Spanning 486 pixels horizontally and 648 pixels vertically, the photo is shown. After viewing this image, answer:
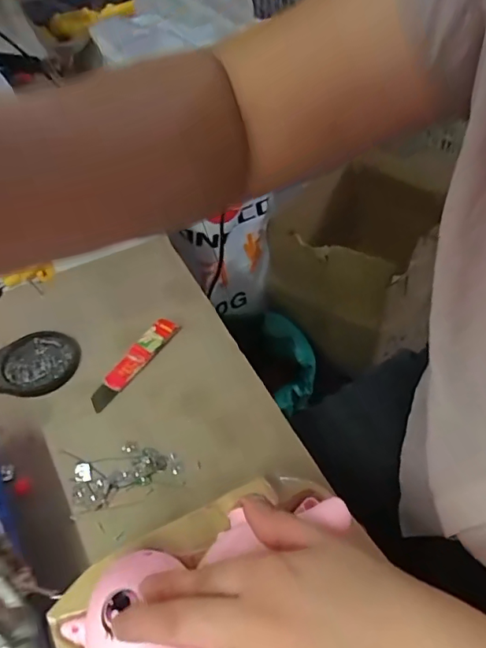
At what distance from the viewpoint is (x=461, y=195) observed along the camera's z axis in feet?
0.762

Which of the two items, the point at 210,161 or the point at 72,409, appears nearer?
the point at 210,161

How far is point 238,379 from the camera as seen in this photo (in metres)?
0.424

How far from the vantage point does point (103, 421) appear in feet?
1.333

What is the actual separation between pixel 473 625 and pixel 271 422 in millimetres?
226

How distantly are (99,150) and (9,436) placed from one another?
0.297m

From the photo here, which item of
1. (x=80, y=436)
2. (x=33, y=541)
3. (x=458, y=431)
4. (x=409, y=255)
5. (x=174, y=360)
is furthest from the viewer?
(x=409, y=255)

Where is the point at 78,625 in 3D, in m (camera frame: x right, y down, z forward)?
(-0.087, 0.160, 0.257)

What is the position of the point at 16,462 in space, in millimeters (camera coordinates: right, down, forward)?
(-177, 109, 388)

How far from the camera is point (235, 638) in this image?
0.185 metres

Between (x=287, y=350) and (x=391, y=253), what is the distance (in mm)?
243

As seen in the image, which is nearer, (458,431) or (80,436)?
(458,431)

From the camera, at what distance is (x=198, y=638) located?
19.6 centimetres

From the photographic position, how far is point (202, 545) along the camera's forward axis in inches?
11.28

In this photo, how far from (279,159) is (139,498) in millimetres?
252

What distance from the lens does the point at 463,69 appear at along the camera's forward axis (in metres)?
0.220

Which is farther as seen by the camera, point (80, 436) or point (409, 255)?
point (409, 255)

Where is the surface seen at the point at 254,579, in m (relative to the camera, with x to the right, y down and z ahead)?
(0.005, 0.106, 0.201)

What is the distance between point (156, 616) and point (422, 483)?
0.780ft

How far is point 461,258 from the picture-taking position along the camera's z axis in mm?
244

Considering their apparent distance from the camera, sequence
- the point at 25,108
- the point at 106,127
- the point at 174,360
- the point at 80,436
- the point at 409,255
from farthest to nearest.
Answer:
the point at 409,255
the point at 174,360
the point at 80,436
the point at 106,127
the point at 25,108

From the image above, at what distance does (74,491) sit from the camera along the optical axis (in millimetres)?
365

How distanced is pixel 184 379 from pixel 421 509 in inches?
8.52
